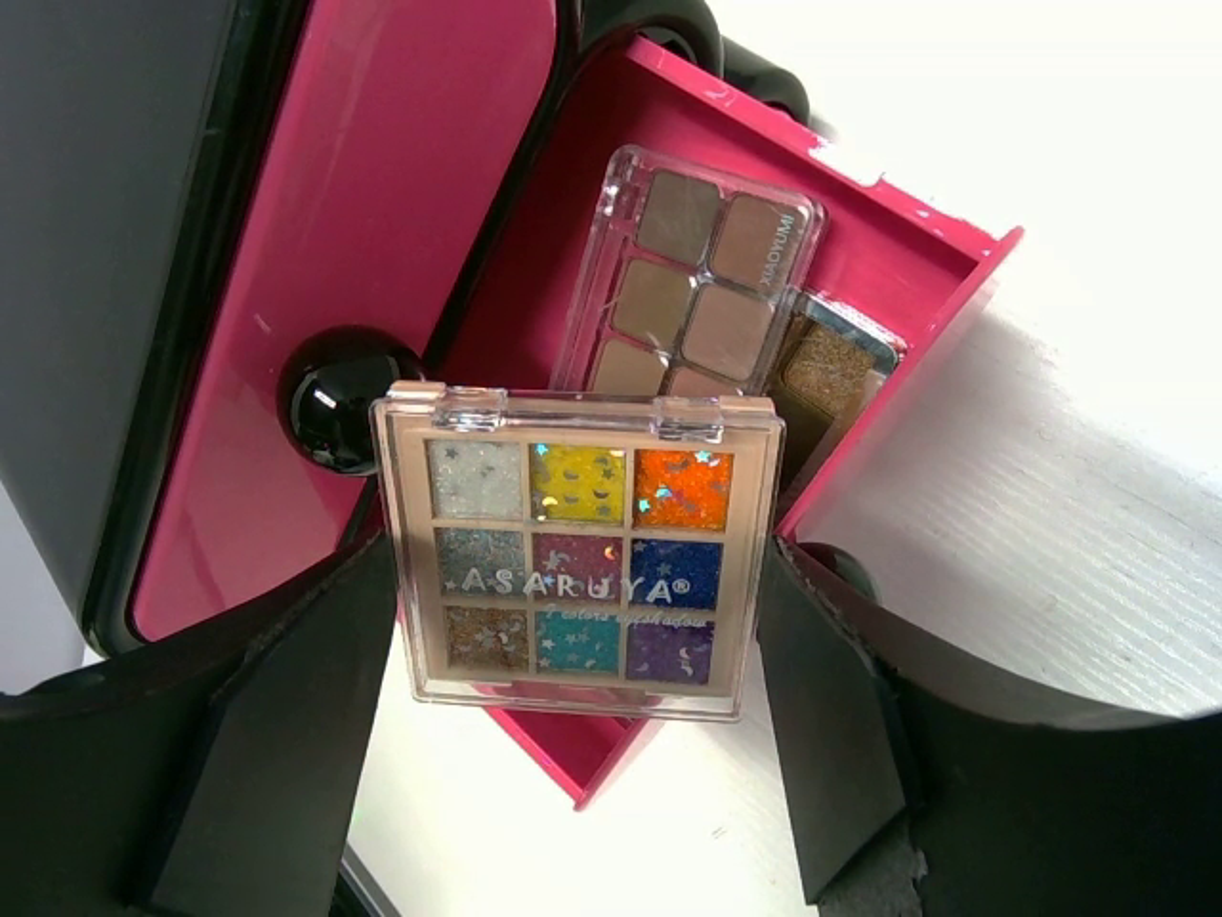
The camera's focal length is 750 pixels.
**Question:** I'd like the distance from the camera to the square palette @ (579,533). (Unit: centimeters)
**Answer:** Its depth is about 14.1 cm.

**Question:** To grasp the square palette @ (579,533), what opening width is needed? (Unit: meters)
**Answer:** Approximately 0.070 m.

